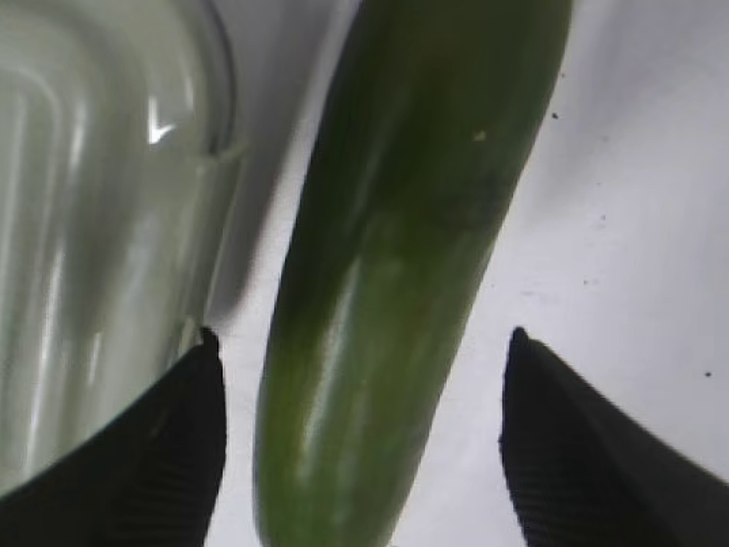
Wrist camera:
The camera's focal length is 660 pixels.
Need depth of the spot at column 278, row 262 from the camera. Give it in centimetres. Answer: 17.3
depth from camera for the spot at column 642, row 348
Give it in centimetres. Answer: 17.5
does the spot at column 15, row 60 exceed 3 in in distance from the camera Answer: Yep
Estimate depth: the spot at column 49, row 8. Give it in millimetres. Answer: 144
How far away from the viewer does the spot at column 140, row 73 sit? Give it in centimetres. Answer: 15.2
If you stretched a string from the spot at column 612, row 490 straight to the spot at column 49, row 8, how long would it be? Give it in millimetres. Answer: 143
